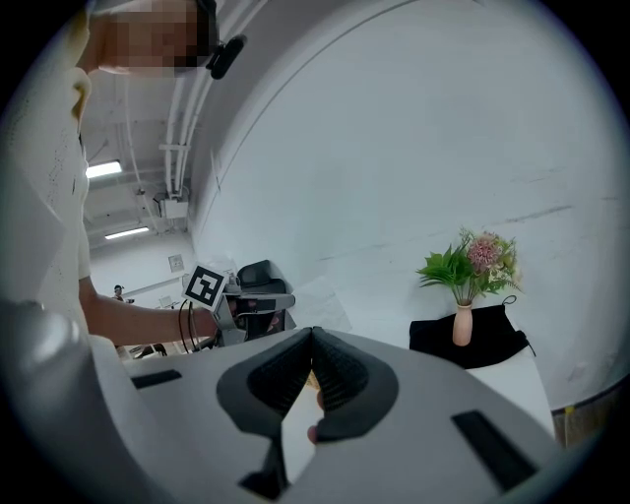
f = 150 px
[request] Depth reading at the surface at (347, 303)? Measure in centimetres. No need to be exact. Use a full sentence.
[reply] Along the camera's viewing axis, the surface at (347, 303) is 67 cm out.
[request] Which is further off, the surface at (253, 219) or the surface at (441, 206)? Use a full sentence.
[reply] Of the surface at (253, 219) and the surface at (441, 206), the one sitting further away is the surface at (253, 219).
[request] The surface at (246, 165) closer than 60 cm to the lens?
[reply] No
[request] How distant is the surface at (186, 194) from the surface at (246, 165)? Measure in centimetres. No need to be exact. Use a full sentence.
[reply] The direct distance between the surface at (246, 165) and the surface at (186, 194) works out to 268 cm.
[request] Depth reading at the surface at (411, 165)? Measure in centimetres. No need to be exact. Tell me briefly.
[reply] The surface at (411, 165) is at a depth of 40 cm.
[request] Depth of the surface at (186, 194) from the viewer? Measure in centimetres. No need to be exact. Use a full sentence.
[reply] Measured from the camera, the surface at (186, 194) is 246 cm away.
